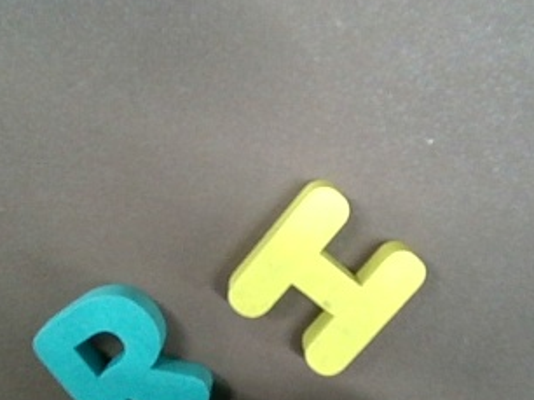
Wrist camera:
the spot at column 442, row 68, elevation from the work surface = 0.0 cm
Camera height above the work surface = 13.7 cm
